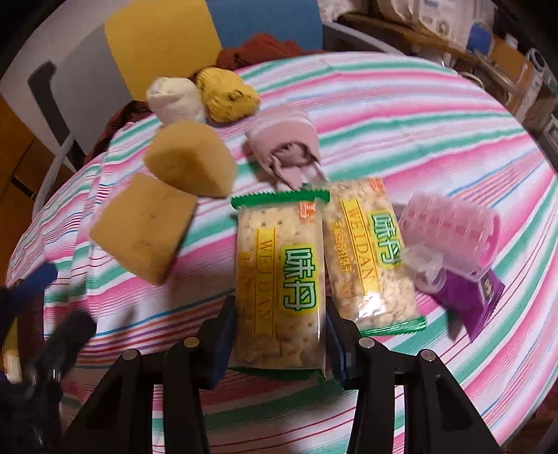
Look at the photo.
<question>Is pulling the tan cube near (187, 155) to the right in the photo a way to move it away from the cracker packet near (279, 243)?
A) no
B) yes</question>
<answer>A</answer>
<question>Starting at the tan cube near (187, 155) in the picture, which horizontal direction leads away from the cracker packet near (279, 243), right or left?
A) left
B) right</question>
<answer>A</answer>
